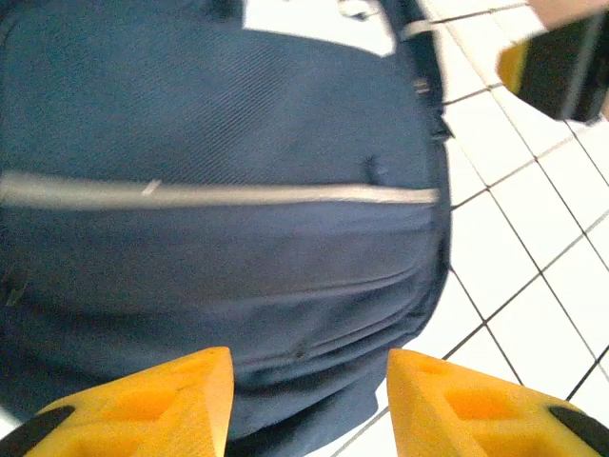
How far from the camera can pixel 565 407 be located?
0.064 m

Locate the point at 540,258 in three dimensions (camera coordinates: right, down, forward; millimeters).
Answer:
(246, 29, 385)

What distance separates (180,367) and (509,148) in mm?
449

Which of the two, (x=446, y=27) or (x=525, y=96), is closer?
(x=525, y=96)

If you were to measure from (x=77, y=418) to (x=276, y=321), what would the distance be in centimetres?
13.7

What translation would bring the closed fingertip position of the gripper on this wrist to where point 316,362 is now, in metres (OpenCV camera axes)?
(0.006, 0.037, 0.110)

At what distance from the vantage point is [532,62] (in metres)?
0.230

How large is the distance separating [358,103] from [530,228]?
0.862 ft

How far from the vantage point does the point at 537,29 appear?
53.3cm

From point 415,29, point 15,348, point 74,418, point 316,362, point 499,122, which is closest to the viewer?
point 74,418

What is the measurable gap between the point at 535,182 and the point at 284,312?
14.42 inches

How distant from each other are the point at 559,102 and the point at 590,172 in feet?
1.053

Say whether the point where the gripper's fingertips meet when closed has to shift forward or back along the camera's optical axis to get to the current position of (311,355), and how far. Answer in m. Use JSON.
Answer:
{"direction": "forward", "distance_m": 0.107}

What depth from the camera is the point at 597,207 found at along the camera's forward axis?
450 millimetres

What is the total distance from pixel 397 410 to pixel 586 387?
376 millimetres

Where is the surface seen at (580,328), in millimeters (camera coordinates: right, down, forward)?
(279, 98, 373)

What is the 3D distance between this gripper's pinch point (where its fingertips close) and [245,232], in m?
0.113

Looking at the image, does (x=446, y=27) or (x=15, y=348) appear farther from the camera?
(x=446, y=27)

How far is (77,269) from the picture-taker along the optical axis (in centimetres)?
16.4

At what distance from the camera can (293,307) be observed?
0.198m

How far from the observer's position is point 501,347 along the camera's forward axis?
1.082ft

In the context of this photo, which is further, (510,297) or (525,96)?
(510,297)

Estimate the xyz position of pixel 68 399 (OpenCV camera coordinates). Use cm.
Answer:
(-4.2, 3.0, 6.7)

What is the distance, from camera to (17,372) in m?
0.160

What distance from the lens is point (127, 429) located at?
0.059 meters

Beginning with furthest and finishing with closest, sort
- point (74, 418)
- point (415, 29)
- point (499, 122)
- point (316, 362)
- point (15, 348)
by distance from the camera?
point (499, 122) > point (415, 29) > point (316, 362) > point (15, 348) > point (74, 418)

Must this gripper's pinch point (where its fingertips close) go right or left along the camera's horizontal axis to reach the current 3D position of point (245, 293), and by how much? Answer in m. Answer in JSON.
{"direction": "left", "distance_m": 0.030}
